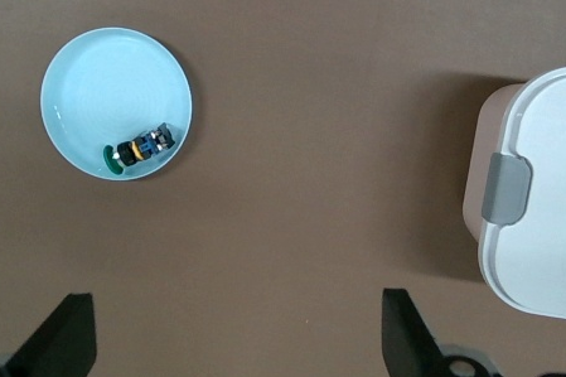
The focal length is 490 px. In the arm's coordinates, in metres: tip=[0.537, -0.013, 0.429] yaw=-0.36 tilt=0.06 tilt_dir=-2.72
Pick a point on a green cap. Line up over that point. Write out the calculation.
Green cap: pixel (140, 149)
Going straight down, the gripper lands at: (280, 119)
Error right in the image ~ -0.164 m
Error up in the image ~ -0.027 m
Image right, in the arm's axes = (cos(yaw), sin(yaw)) = (cos(-0.36), sin(-0.36)) = (0.936, -0.352)
Image up, in the arm's axes = (-sin(yaw), cos(yaw)) = (0.352, 0.936)
Move = error right * image right + error up * image up = -0.164 * (0.936, -0.352) + (-0.027) * (0.352, 0.936) = (-0.163, 0.032) m
New position = tip + move = (0.537, -0.013) + (-0.163, 0.032) = (0.374, 0.019) m
Distance to move = sqrt((-0.163)**2 + 0.032**2) = 0.166 m
Already lined up (within 0.02 m)? 0.166 >= 0.02, so no
